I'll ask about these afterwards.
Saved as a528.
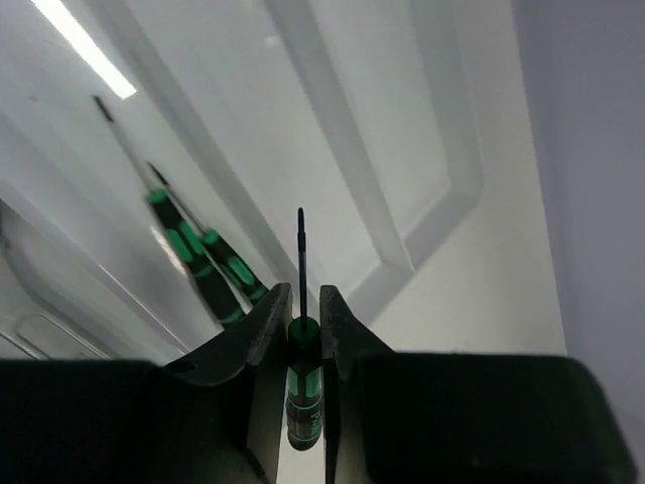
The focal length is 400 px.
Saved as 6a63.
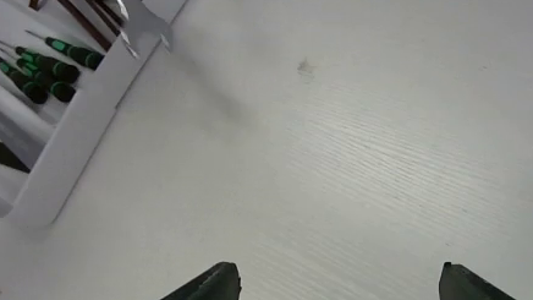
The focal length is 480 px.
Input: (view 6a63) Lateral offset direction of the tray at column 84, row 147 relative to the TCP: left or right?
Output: Confirmed: left.
